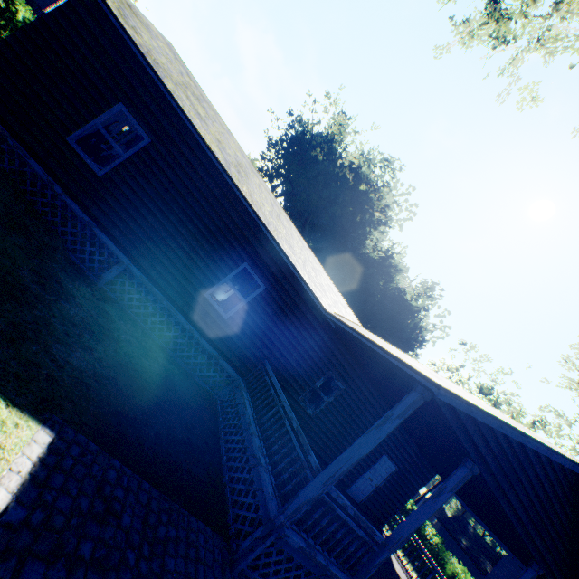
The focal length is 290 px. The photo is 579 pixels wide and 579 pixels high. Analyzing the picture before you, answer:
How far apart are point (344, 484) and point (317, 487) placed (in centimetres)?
841

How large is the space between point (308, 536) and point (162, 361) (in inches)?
211

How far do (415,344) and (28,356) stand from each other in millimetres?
43529

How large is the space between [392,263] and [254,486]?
3976cm

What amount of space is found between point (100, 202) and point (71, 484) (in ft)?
21.2

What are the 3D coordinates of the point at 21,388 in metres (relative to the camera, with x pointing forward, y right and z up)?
(3.79, -3.51, -1.30)

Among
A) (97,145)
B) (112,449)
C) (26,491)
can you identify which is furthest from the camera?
(97,145)

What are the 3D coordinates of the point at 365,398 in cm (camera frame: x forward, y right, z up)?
(1124, 297, -423)

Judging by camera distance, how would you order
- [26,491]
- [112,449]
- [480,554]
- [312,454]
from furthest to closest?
1. [480,554]
2. [312,454]
3. [112,449]
4. [26,491]

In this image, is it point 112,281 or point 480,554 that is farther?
point 480,554

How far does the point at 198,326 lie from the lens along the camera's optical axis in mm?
8797

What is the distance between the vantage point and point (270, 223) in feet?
27.0

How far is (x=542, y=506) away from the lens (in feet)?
23.5

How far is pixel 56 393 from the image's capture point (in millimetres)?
4203

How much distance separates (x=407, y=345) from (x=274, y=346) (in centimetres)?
3493

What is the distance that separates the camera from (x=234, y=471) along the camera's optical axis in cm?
719

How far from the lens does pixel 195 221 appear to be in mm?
8188

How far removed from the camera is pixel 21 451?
3.24 meters

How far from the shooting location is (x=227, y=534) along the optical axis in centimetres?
521

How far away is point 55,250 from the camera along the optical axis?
704 centimetres

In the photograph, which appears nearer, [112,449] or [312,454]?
[112,449]

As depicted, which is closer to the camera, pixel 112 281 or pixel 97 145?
pixel 112 281

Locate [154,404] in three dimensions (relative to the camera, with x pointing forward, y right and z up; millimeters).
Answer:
(6184, -2889, -2464)
